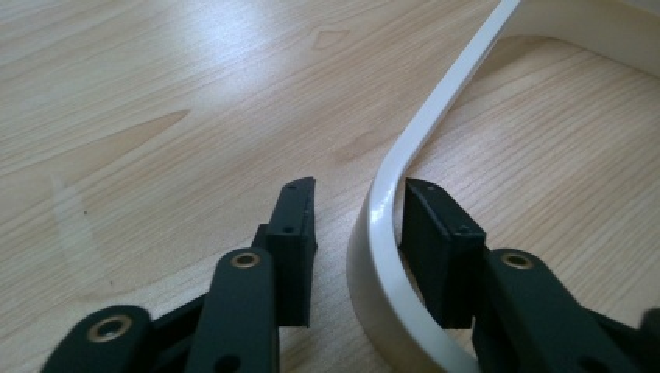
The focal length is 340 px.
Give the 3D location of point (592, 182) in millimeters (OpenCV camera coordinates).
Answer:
(99, -2, 127)

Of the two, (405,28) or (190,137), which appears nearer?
(190,137)

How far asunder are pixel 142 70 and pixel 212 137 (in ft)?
0.168

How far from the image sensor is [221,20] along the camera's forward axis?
0.165 meters

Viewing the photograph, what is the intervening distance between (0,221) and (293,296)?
110mm

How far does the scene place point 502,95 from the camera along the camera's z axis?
147 mm

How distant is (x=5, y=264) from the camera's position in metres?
0.105

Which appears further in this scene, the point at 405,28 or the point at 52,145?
the point at 405,28

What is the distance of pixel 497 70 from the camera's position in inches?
6.06

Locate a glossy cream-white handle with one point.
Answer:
[383, 199]

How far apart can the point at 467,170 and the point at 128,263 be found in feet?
0.401

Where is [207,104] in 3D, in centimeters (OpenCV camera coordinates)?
(-5.0, -3.4, 13.9)

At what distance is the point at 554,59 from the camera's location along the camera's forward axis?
0.159 meters

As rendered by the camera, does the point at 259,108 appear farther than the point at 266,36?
No

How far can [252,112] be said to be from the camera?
0.138 m

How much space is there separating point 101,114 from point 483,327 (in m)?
0.151

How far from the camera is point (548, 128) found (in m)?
0.139

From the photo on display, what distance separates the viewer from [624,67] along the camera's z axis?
0.158 meters
